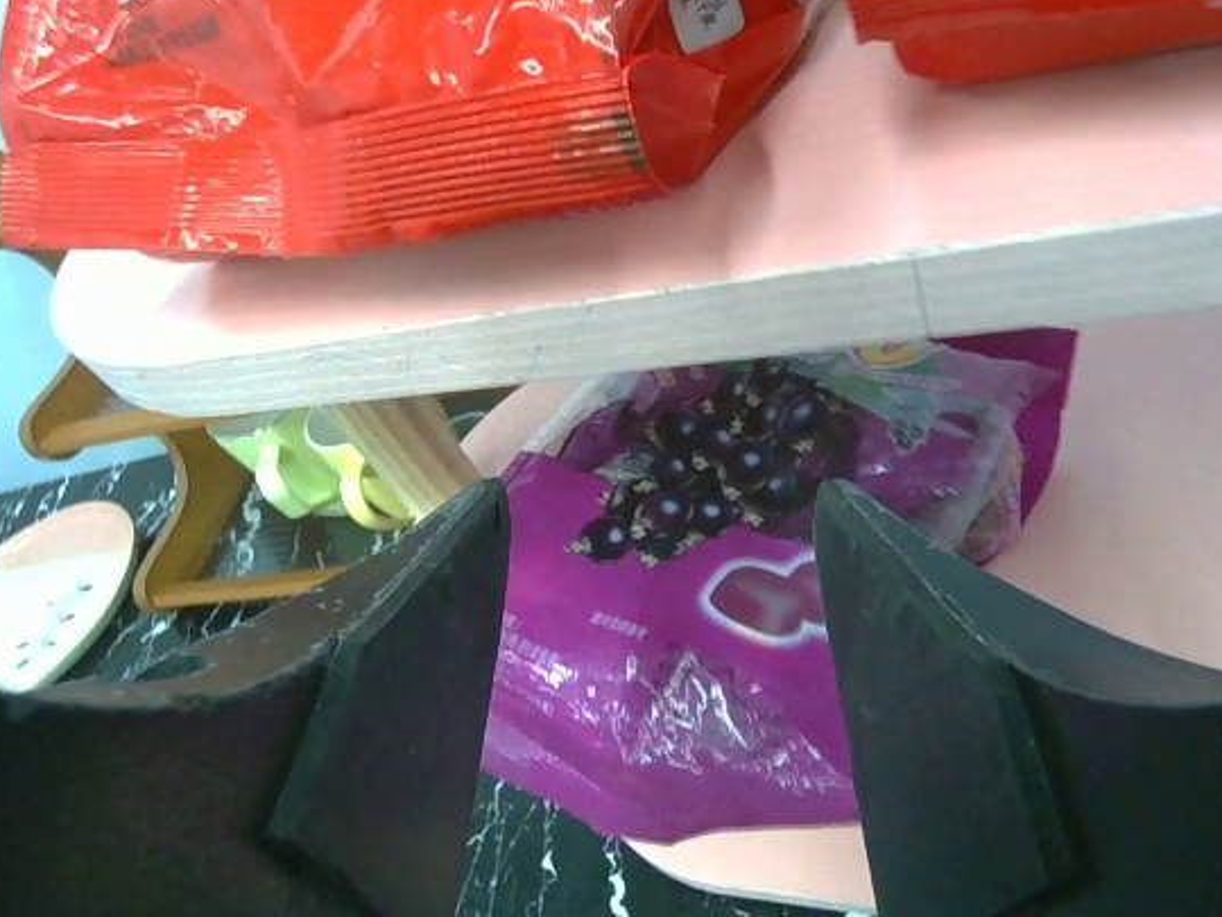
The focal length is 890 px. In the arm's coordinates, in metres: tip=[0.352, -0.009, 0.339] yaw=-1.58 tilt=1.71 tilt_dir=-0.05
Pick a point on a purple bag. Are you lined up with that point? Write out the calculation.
Purple bag: at (666, 700)
Spot straight below the gripper: (652, 498)
Error right in the picture ≈ -0.024 m
Error up in the picture ≈ 0.006 m, ignoring height (the point only appears below the landing spot because of the viewpoint)
Picture right, in the arm's axes = (cos(yaw), sin(yaw)) = (cos(-1.58), sin(-1.58)) = (-0.009, -1.000)
Picture up, in the arm's axes = (-sin(yaw), cos(yaw)) = (1.000, -0.009)
Move = error right * picture right + error up * picture up = -0.024 * (-0.009, -1.000) + 0.006 * (1.000, -0.009) = (0.006, 0.024) m
New position = tip + move = (0.352, -0.009) + (0.006, 0.024) = (0.358, 0.015) m
Distance to move = sqrt(0.006^2 + 0.024^2) = 0.025 m
Lined up (within 0.02 m)? 0.025 >= 0.02, so no
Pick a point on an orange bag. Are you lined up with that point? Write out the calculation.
Orange bag: at (329, 39)
Spot straight below the gripper: (652, 498)
Error right in the picture ≈ -0.018 m
Error up in the picture ≈ 0.021 m
Picture right, in the arm's axes = (cos(yaw), sin(yaw)) = (cos(-1.58), sin(-1.58)) = (-0.009, -1.000)
Picture up, in the arm's axes = (-sin(yaw), cos(yaw)) = (1.000, -0.009)
Move = error right * picture right + error up * picture up = -0.018 * (-0.009, -1.000) + 0.021 * (1.000, -0.009) = (0.021, 0.018) m
New position = tip + move = (0.352, -0.009) + (0.021, 0.018) = (0.373, 0.009) m
Distance to move = sqrt(0.021^2 + 0.018^2) = 0.028 m
Lined up (within 0.02 m)? 0.028 >= 0.02, so no
